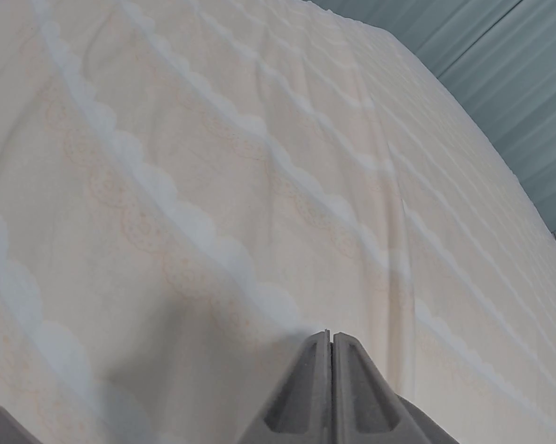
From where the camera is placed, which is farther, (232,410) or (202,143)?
(202,143)

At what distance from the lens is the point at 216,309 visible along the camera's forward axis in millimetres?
103

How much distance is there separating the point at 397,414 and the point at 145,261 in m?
0.106

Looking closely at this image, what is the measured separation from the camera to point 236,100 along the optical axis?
0.569ft

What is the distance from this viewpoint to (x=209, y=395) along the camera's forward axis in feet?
0.281

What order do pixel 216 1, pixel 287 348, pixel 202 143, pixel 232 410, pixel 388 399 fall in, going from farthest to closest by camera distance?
pixel 216 1, pixel 202 143, pixel 287 348, pixel 232 410, pixel 388 399

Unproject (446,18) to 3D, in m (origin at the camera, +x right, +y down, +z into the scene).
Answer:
(0.818, -1.089, 0.822)

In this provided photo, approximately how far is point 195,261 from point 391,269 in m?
0.123

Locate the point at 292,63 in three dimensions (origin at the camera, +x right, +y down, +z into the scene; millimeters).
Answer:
(9, -174, 238)

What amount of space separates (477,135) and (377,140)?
2.538 ft

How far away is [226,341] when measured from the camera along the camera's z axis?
9.9 cm

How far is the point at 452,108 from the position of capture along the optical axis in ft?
2.028

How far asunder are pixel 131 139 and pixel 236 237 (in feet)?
0.264

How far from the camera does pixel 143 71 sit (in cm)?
15.0

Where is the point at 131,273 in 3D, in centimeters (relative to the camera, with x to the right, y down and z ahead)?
(-6.2, 2.1, 9.7)

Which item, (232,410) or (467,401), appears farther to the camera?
(467,401)

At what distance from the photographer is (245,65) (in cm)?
20.1

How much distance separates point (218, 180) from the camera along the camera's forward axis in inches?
5.31

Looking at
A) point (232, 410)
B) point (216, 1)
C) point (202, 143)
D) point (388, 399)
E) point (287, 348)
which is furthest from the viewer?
point (216, 1)

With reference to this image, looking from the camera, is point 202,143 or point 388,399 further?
point 202,143

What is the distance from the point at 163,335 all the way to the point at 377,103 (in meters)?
0.336

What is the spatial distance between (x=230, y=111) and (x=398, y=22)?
1.496 metres

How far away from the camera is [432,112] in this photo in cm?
42.8
